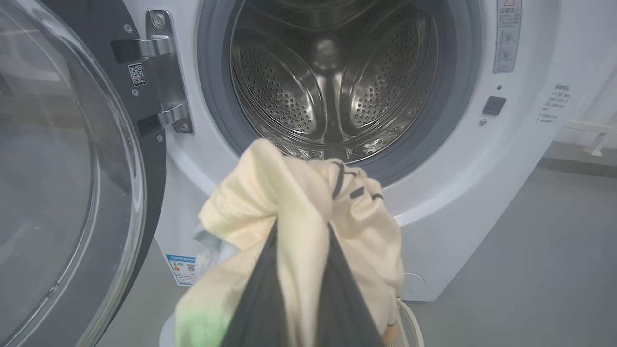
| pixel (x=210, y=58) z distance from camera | 26cm |
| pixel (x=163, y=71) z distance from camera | 26cm |
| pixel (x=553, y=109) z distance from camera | 27cm |
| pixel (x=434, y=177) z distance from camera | 35cm |
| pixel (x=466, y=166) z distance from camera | 33cm |
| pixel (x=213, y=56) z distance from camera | 26cm |
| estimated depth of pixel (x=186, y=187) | 35cm |
